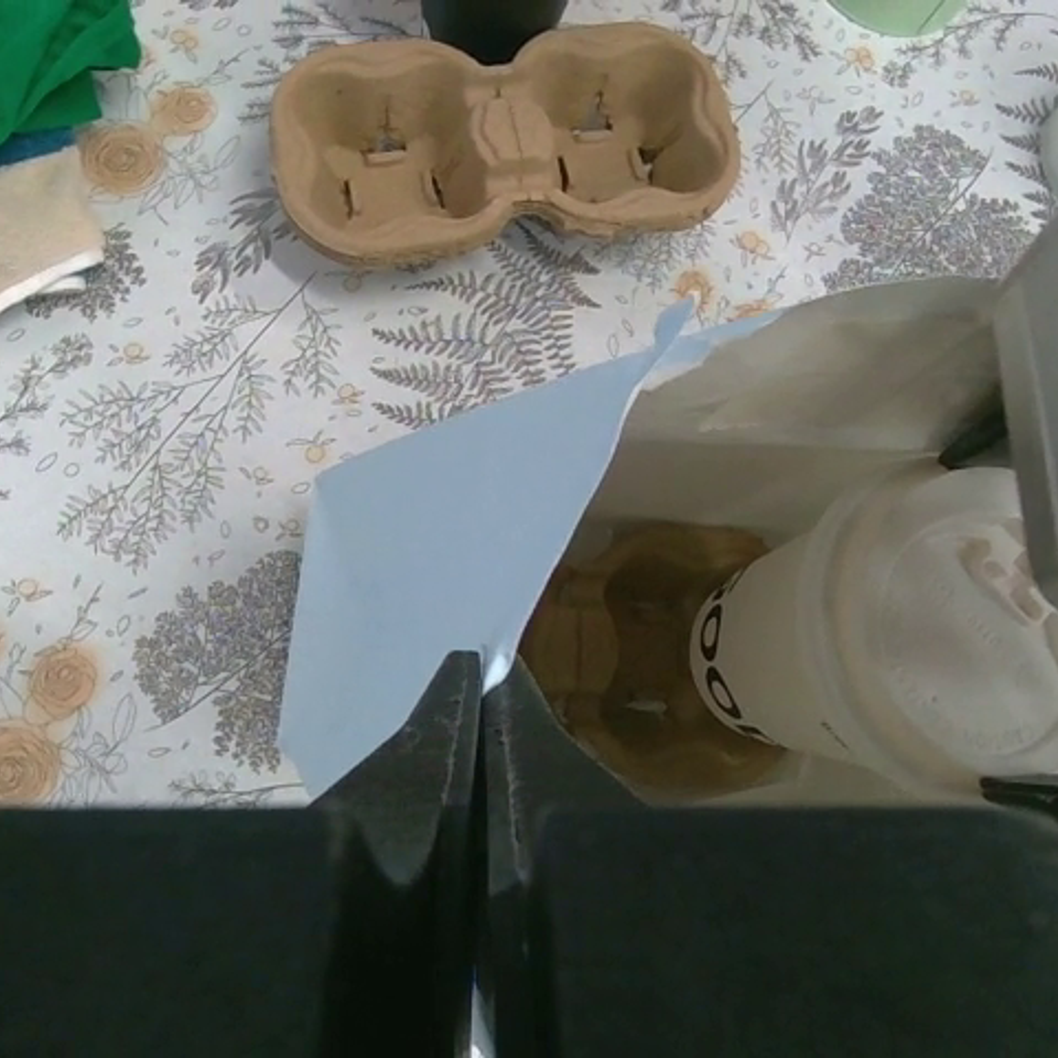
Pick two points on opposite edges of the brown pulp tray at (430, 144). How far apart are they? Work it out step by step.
Actual size ≈ 21.5 cm
Edges: (275, 161), (734, 127)
Size in pixels = √((734 - 275)² + (161 - 127)²) = 460 px
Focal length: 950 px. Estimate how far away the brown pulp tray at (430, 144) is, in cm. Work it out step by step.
Depth = focal length · actual size / size in pixels = 950 · 21.5 / 460 = 44.4 cm
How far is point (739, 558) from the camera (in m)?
0.324
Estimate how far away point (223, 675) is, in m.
0.412
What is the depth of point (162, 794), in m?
0.400
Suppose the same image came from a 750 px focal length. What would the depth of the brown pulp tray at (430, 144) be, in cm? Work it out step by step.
Depth = focal length · actual size / size in pixels = 750 · 21.5 / 460 = 35.1 cm
